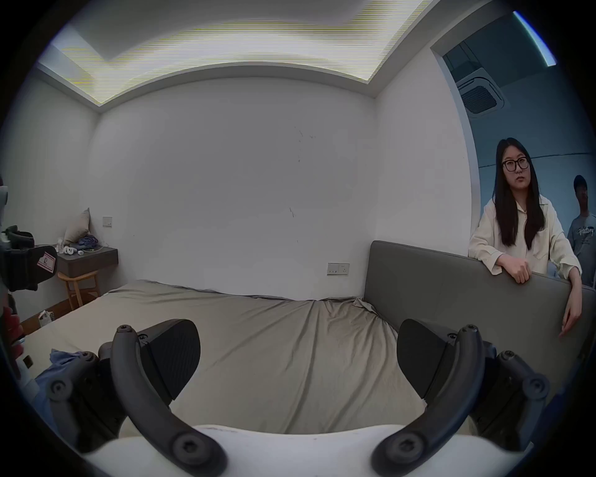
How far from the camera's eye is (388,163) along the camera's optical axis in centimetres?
117.4

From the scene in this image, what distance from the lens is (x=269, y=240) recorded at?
1252 mm

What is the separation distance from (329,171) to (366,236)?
578mm

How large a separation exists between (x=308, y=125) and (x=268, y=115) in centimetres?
32.6

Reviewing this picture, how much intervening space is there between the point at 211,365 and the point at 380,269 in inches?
44.92

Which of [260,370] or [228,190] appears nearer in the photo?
[260,370]

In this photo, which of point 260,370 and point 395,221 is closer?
point 260,370

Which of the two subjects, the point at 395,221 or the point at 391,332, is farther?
the point at 395,221

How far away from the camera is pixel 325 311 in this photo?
1.14 m

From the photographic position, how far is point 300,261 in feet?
4.25

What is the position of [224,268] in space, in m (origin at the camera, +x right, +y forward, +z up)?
(-0.543, 1.232, -0.222)

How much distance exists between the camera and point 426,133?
0.73 meters

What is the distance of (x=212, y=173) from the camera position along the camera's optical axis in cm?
115.3

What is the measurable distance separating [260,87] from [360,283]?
1.86 metres

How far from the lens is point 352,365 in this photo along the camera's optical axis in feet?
1.98

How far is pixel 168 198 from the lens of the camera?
3.683 ft

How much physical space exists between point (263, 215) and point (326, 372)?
1023mm

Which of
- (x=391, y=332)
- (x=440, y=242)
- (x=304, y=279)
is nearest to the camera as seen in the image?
(x=440, y=242)

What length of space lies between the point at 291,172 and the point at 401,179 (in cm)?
77.5

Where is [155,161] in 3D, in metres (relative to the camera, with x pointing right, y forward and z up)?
(-1.199, 1.069, 0.651)

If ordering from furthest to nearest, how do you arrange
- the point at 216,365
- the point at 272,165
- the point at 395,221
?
1. the point at 272,165
2. the point at 395,221
3. the point at 216,365

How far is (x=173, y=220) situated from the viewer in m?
1.15

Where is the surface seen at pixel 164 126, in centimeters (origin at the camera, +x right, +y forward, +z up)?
(-117.2, 104.0, 98.6)
